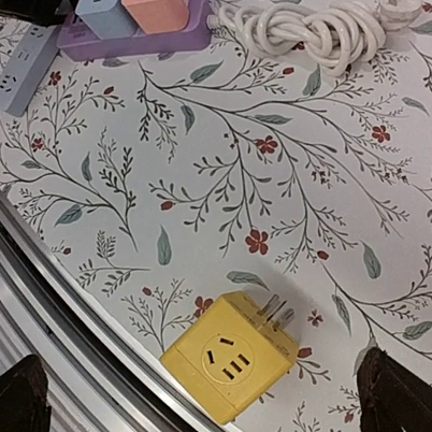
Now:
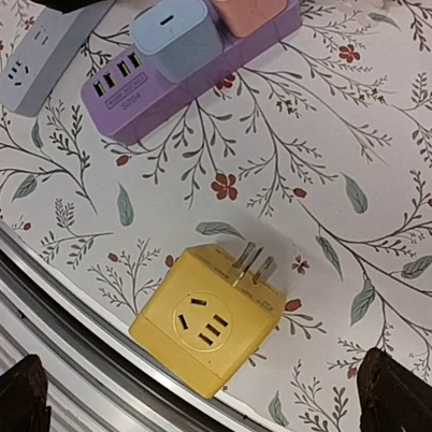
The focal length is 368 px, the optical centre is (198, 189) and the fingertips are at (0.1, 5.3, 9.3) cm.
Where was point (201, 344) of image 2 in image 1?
[224, 377]
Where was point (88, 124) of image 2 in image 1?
[138, 167]
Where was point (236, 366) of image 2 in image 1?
[251, 400]
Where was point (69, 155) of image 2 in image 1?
[116, 192]
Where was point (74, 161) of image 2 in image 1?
[121, 199]
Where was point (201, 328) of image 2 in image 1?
[226, 364]
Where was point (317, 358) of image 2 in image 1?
[320, 401]
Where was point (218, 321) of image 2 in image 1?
[241, 360]
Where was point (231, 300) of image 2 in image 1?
[255, 343]
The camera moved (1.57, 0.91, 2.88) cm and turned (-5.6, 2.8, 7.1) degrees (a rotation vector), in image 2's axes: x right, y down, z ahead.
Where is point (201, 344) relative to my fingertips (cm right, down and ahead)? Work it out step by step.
Match in image 1: (224, 377)
Lens distortion: too large to triangulate
Depth by eye: about 17.2 cm
Right of the camera: about 0.2 cm
Down from the camera: about 7.7 cm
Offset = (right, down, depth) - fingertips = (0.2, 7.7, 17.2) - (0.1, 5.3, 9.3) = (0.1, 2.4, 7.9) cm
Between the fingers? no
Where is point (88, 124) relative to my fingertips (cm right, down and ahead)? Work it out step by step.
Match in image 1: (138, 167)
Lens distortion: too large to triangulate
Depth by eye: about 27.4 cm
Right of the camera: about -8.5 cm
Down from the camera: about -5.1 cm
Offset = (right, down, depth) - fingertips = (-8.5, -5.1, 27.4) - (0.1, 5.3, 9.3) = (-8.6, -10.4, 18.1) cm
Between the fingers? no
